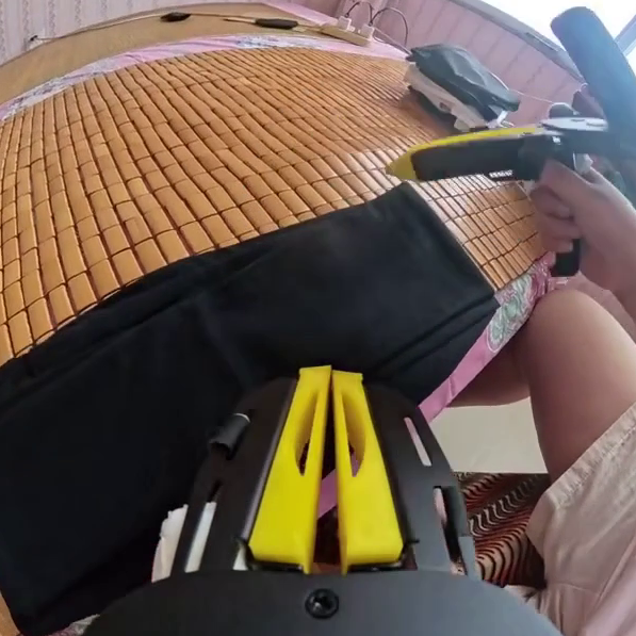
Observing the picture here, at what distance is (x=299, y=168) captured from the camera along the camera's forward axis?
361 millimetres

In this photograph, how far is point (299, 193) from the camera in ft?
1.11

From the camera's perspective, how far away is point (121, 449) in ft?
0.56

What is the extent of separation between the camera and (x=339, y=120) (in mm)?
457

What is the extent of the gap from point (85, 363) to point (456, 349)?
0.33 meters

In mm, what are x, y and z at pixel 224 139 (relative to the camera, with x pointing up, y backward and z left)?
(248, -368, 128)

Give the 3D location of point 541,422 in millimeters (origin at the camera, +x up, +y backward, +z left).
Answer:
(-130, -318, -303)

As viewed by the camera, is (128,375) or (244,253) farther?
(244,253)

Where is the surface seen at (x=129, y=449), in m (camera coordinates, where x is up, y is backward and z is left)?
(-0.086, -0.173, 0.135)

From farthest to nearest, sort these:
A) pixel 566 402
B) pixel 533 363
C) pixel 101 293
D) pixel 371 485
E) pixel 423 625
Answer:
pixel 533 363
pixel 566 402
pixel 101 293
pixel 371 485
pixel 423 625

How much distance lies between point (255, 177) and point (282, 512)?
1.159 ft

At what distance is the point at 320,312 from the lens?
0.841 feet

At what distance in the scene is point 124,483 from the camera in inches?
6.42

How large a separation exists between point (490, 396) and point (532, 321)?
0.16 meters

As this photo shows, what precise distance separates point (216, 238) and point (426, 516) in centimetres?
28.5

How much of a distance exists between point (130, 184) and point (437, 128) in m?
0.59

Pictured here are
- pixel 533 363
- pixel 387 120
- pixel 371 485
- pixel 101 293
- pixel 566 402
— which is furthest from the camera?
pixel 387 120

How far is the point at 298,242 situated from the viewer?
0.28 meters

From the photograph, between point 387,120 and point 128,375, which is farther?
point 387,120

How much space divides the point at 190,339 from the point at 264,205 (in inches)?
6.82

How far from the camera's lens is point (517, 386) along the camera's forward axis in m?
0.42

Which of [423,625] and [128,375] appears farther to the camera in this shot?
[128,375]

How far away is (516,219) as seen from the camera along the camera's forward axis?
46.3 cm
